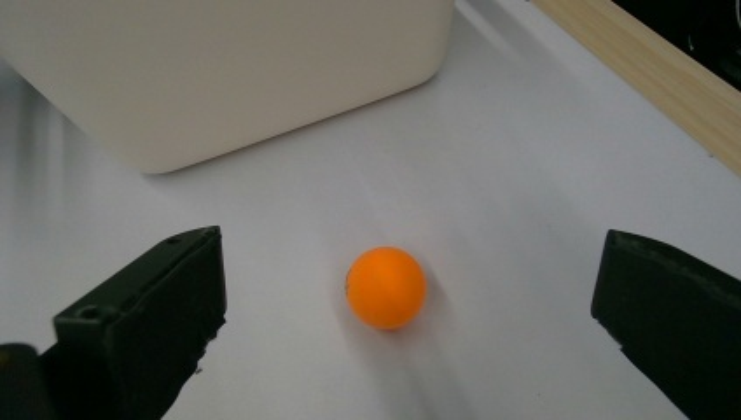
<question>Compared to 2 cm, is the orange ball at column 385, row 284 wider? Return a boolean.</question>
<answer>True</answer>
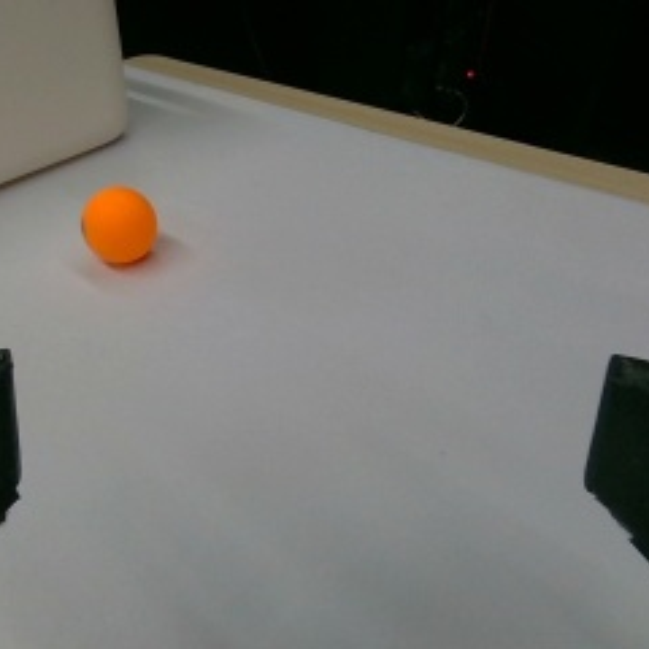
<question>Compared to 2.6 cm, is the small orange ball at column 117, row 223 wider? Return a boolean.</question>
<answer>True</answer>
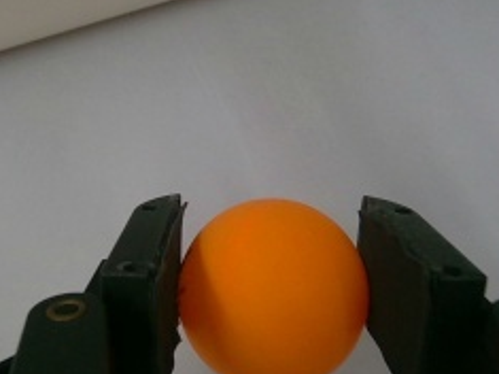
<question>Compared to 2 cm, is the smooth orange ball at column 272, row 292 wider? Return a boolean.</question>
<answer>True</answer>
